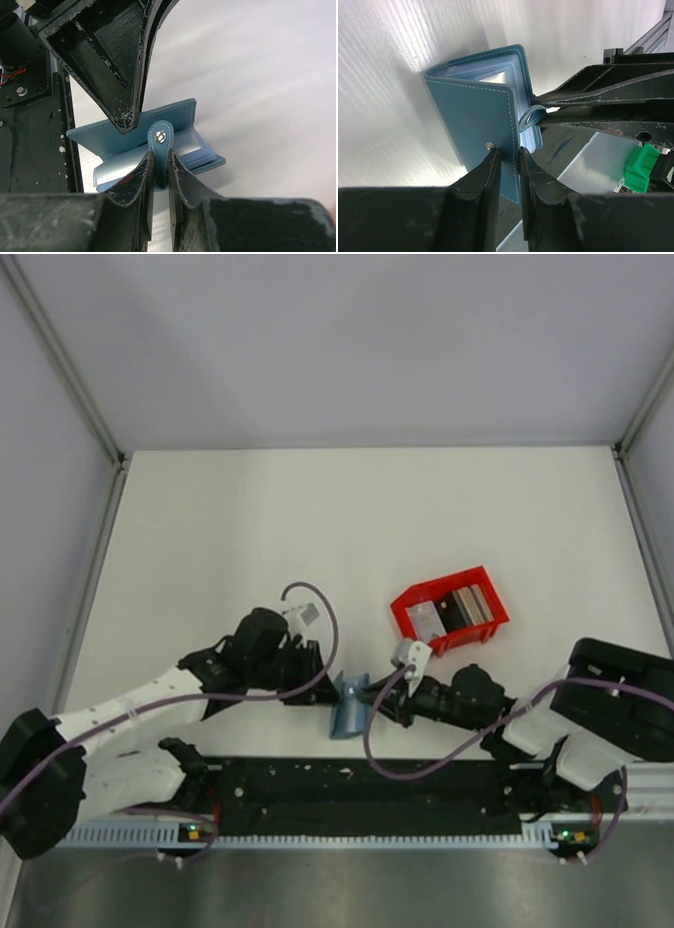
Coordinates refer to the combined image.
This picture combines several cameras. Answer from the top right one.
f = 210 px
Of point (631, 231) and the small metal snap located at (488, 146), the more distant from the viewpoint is the small metal snap located at (488, 146).
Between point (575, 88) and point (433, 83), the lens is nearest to point (433, 83).
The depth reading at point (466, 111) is 5.6in.
